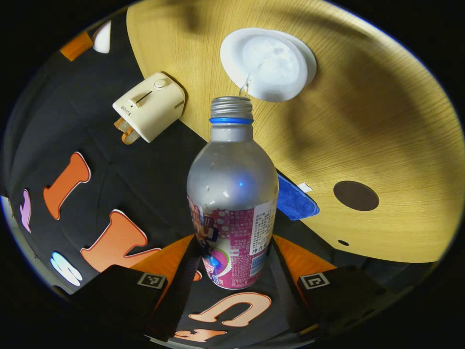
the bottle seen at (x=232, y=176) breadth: 5.6cm.
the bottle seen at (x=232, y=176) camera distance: 8.2cm.
